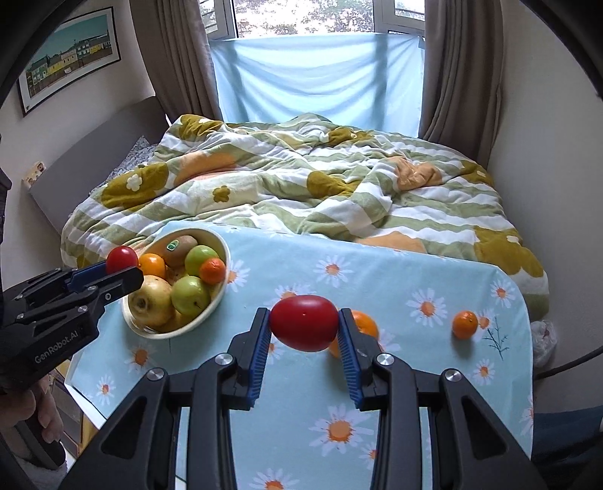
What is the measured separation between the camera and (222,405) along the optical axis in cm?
6.0

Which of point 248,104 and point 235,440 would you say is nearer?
point 235,440

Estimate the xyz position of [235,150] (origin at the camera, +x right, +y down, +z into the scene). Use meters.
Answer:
(-0.263, -0.424, 0.831)

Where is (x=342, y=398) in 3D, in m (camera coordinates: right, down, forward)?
(0.046, 0.156, 0.219)

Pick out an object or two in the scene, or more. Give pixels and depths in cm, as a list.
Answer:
- striped flowered quilt [302,181]: 72.0 cm
- light blue daisy cloth [377,279]: 31.3 cm

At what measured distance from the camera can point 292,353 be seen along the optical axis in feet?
0.848

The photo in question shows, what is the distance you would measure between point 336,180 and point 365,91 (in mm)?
875

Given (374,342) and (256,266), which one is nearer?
(374,342)

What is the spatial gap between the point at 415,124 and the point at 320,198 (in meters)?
1.027

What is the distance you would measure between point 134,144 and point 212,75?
0.648 metres

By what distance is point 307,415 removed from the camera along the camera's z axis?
8.25 inches

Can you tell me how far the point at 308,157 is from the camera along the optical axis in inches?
36.37

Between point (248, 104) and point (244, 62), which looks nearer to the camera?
point (244, 62)

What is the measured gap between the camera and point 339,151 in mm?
931

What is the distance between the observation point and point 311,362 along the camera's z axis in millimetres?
249

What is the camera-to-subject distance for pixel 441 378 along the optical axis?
0.063 meters

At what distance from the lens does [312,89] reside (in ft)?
3.765

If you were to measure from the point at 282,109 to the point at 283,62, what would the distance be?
0.336m
